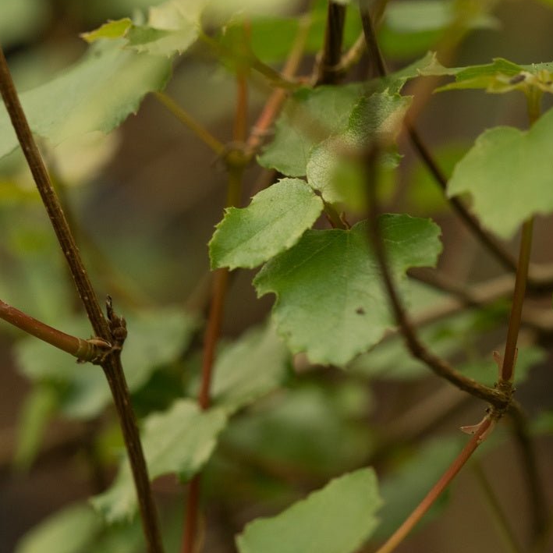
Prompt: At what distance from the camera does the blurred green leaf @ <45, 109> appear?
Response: 277 mm

